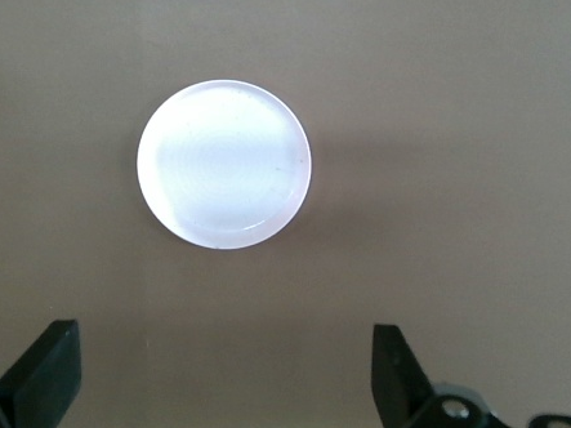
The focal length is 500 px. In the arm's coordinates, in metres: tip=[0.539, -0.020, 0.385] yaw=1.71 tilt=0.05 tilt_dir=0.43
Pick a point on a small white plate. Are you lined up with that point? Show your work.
Small white plate: pixel (224, 159)
Spot straight below the gripper: (244, 150)
Gap right in the image: about -0.021 m
Gap up in the image: about -0.009 m
Image right, in the arm's axes = (cos(yaw), sin(yaw)) = (cos(1.71), sin(1.71)) = (-0.139, 0.990)
Image up, in the arm's axes = (-sin(yaw), cos(yaw)) = (-0.990, -0.139)
Move = gap right * image right + gap up * image up = -0.021 * (-0.139, 0.990) + (-0.009) * (-0.990, -0.139) = (0.012, -0.020) m
Target = tip + move = (0.539, -0.020) + (0.012, -0.020) = (0.551, -0.040) m
Distance to move = sqrt(0.012^2 + (-0.020)^2) = 0.023 m
Lined up (within 0.02 m)? 0.023 >= 0.02, so no
